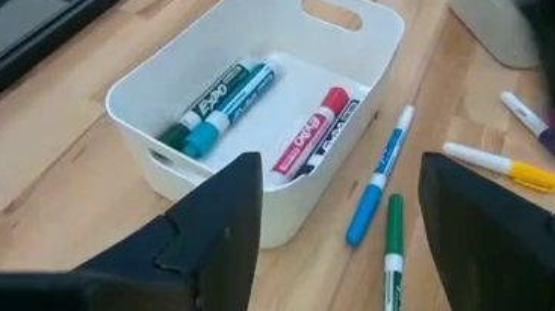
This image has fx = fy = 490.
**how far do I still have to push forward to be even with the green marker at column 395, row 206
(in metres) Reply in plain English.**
The axial distance from the jaws to the green marker at column 395, row 206 is 0.200 metres.

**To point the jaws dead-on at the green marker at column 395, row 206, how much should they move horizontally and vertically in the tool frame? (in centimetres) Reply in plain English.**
The in-plane displacement from the gripper axis to the green marker at column 395, row 206 amounts to 5.6 centimetres right and 13.7 centimetres down.

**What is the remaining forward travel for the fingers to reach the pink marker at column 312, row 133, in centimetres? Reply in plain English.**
The along-axis distance from the fingertips to the pink marker at column 312, row 133 works out to 24.7 centimetres.

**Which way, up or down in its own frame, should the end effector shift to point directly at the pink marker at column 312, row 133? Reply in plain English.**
To aim directly at the pink marker at column 312, row 133, the end effector must shift, in its own frame, down.

